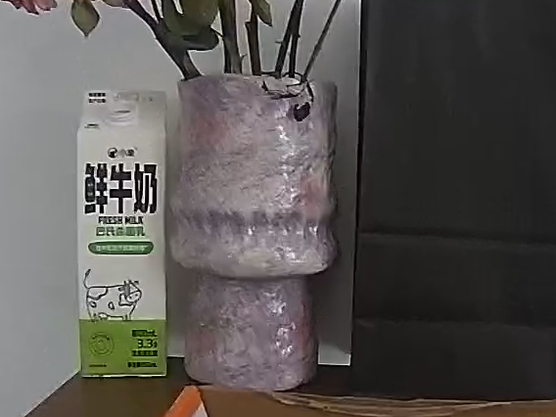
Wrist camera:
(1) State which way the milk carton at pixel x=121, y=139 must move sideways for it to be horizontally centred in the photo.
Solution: right
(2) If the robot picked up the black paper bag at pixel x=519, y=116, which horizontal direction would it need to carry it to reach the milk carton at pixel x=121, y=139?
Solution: left
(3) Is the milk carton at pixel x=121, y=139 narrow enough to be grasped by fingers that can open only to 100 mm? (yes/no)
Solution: Yes.
